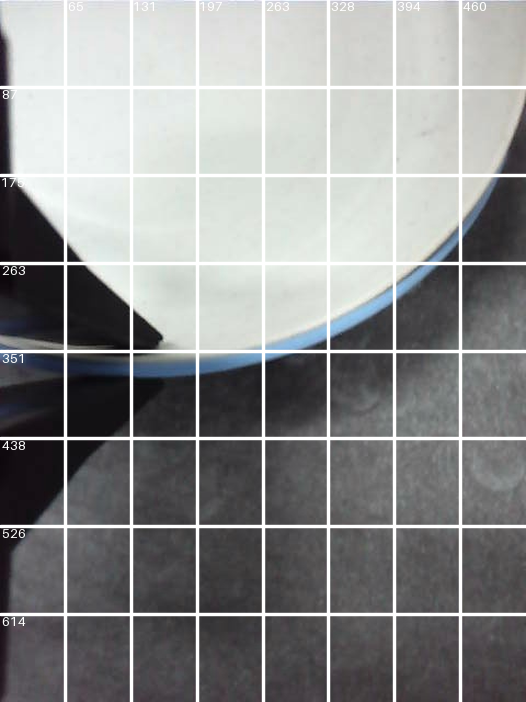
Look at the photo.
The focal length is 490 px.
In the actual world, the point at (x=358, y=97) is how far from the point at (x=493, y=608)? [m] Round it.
About 0.15m.

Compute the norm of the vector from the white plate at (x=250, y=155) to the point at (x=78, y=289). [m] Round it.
About 0.09m.

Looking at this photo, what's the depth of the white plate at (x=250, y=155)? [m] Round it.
About 0.15m.

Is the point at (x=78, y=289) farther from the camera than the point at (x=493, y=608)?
No.

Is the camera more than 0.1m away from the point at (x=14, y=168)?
Yes.

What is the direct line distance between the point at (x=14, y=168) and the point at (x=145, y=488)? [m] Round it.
About 0.10m.

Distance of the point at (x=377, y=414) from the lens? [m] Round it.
About 0.14m.

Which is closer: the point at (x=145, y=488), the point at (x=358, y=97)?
The point at (x=145, y=488).

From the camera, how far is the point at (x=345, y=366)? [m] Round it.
About 0.14m.

